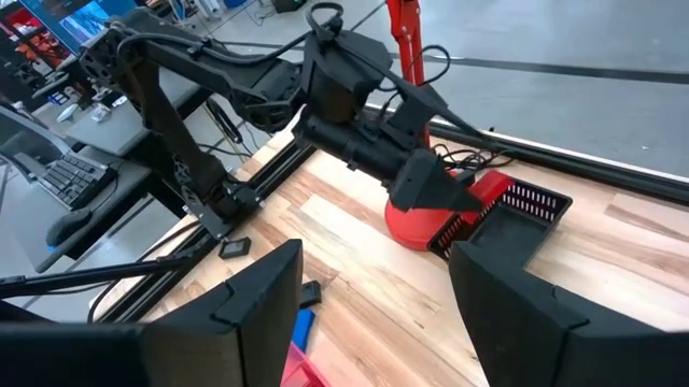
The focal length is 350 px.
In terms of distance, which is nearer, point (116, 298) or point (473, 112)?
point (116, 298)

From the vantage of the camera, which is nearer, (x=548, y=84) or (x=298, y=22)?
(x=548, y=84)

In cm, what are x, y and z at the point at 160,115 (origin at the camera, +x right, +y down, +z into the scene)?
(-28.3, -12.3, 53.1)

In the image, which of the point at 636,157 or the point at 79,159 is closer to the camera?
the point at 79,159

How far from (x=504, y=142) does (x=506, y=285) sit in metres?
0.57

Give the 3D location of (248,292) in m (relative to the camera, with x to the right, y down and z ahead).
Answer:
(-0.020, 0.020, 0.070)

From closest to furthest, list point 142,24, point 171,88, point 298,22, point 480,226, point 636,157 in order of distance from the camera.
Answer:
1. point 142,24
2. point 480,226
3. point 171,88
4. point 636,157
5. point 298,22

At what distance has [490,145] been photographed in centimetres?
59.0

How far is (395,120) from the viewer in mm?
368

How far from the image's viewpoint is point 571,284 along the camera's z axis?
0.41 meters

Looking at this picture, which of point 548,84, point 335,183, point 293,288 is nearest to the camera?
point 293,288

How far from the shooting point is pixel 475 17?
9.029ft

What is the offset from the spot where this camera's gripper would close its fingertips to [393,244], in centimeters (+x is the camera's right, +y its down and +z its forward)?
(6.6, 6.0, 44.7)

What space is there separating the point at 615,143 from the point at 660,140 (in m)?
0.15

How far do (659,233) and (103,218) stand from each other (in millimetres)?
1129

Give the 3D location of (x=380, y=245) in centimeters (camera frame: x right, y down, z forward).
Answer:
(5.7, 8.1, 56.4)

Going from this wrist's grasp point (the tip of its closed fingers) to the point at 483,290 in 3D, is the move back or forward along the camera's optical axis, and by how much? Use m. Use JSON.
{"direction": "back", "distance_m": 0.025}

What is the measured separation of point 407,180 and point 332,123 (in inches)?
4.09

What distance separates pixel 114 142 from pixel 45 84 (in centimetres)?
292.6

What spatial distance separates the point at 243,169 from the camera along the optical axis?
0.88 metres

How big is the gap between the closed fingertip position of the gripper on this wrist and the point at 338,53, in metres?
0.25

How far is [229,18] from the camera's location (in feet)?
19.19

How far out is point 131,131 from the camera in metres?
0.99

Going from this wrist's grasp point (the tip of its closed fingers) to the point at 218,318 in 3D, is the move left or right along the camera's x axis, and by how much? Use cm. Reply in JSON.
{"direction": "left", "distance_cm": 3.3}

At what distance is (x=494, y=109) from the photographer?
1.96m

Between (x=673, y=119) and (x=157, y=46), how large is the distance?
76.32 inches

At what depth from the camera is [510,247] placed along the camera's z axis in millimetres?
472
